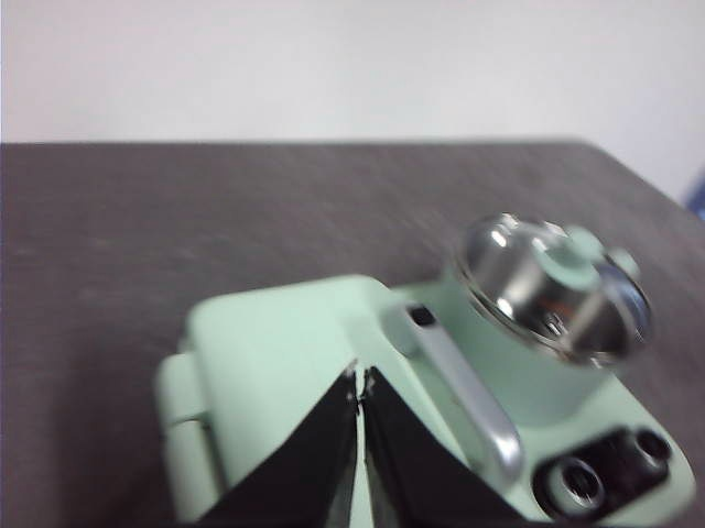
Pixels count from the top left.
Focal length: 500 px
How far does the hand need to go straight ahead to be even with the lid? around 23.9 centimetres
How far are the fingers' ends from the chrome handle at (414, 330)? around 22.5 centimetres
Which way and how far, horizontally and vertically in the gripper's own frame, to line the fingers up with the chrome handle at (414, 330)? right 3.6 centimetres / down 9.2 centimetres
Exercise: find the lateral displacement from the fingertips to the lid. right 13.5 centimetres
